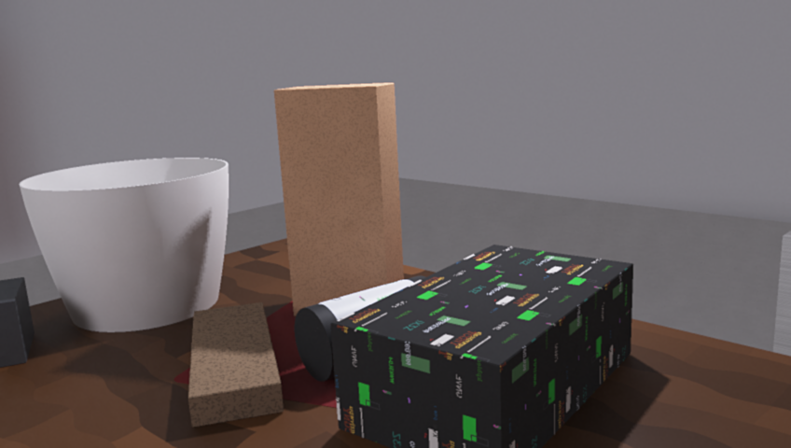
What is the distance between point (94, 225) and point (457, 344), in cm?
43.8
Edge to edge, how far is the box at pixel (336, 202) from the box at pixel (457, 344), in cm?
10.2
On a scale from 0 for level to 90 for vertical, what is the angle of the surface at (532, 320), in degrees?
0
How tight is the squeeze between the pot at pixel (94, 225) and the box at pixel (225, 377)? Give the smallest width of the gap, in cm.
4.5
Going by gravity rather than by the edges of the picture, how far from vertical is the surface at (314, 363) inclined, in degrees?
0
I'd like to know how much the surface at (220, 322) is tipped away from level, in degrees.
0
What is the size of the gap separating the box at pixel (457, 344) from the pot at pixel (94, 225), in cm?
29.2
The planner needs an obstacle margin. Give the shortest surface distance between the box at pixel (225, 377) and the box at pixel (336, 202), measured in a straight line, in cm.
3.6
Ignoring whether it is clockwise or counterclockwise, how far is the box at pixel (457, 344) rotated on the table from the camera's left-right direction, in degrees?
53
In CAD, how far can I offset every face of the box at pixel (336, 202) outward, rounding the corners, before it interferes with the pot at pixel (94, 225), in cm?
8.7
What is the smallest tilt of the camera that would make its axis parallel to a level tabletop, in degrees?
13
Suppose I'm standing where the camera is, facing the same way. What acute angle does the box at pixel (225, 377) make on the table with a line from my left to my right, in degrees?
75
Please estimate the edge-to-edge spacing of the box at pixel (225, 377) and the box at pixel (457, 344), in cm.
5.7
